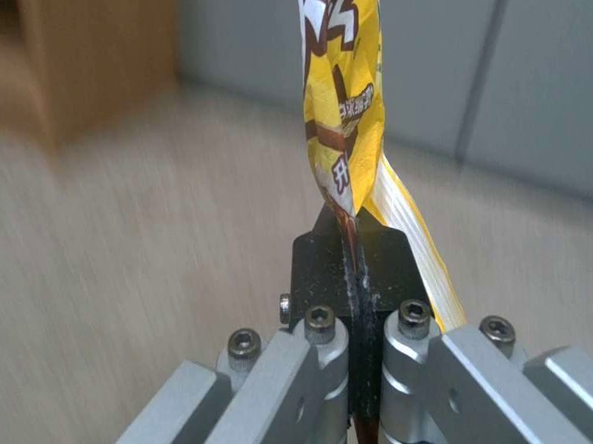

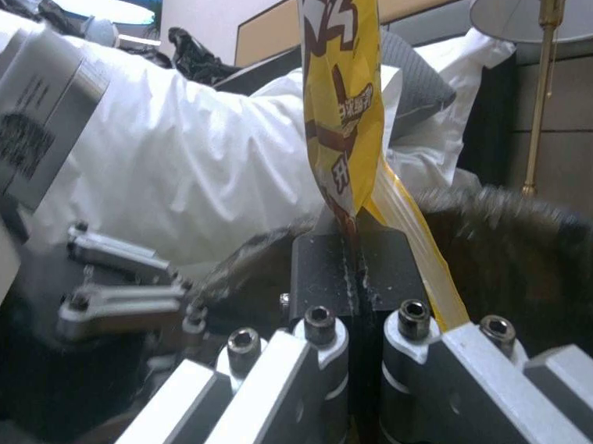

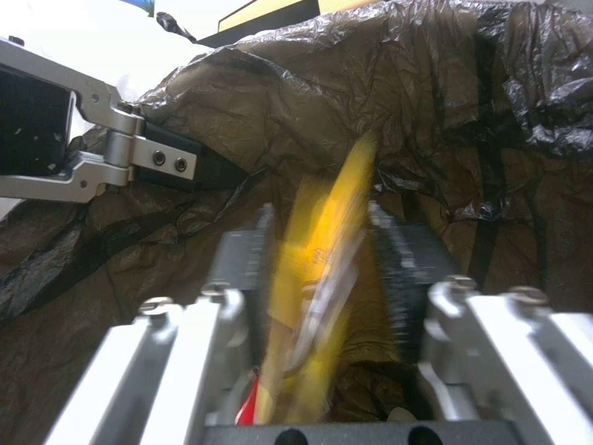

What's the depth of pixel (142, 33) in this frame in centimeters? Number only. 44.9
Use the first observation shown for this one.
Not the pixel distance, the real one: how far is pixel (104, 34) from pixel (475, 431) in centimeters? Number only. 58.9
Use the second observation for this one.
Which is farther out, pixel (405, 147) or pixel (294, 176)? pixel (405, 147)
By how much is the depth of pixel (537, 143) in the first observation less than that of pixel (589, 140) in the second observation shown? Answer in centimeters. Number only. 21.2
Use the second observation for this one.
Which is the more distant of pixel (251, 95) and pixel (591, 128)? pixel (591, 128)
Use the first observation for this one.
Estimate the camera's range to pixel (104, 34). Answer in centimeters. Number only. 52.7
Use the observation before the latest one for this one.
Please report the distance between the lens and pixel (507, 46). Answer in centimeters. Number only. 90.2
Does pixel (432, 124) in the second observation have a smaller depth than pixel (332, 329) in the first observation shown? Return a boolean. false
